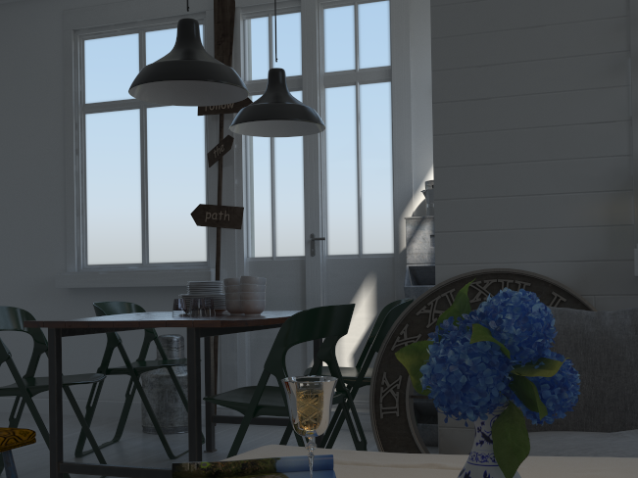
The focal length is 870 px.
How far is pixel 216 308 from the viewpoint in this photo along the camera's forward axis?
4896 mm

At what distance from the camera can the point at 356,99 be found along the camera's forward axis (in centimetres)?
670

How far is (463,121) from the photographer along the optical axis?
3.95 meters

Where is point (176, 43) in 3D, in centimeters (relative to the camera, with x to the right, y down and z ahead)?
(-77, -105, 477)

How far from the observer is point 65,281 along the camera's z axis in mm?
7344

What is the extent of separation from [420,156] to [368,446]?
2157 mm

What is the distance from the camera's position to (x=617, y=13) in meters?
3.72

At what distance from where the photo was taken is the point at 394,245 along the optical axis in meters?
6.50

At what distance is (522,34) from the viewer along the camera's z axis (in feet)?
12.7

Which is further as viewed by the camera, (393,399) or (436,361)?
(393,399)

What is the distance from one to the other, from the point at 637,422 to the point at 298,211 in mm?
4178

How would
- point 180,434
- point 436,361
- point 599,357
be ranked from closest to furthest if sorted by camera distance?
1. point 436,361
2. point 599,357
3. point 180,434

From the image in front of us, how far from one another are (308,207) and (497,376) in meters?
5.64

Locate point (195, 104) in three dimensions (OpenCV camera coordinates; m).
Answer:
(-0.72, -0.78, 5.12)

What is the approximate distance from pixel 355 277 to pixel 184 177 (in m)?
1.71

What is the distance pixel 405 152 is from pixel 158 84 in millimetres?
2157

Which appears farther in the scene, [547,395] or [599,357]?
[599,357]

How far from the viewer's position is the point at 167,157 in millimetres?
7299

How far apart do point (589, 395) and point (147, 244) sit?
16.2 feet

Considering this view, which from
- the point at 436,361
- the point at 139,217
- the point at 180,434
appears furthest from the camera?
the point at 139,217

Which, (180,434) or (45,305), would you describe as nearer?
(180,434)

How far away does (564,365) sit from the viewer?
118cm

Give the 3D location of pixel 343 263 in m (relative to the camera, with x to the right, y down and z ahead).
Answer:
(0.19, 0.19, 6.67)
